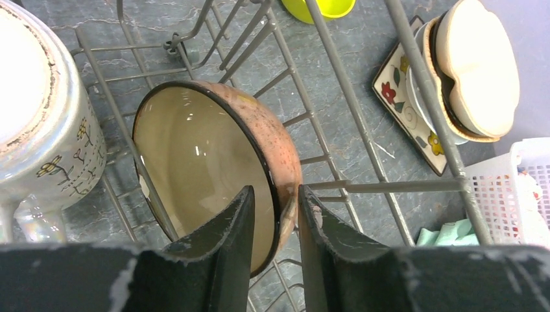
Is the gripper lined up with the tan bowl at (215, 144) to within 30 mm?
No.
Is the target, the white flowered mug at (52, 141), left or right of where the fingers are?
left
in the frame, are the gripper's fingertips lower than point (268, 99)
Yes.
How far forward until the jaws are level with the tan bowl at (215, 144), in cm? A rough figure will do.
6
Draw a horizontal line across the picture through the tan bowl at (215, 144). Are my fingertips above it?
No.
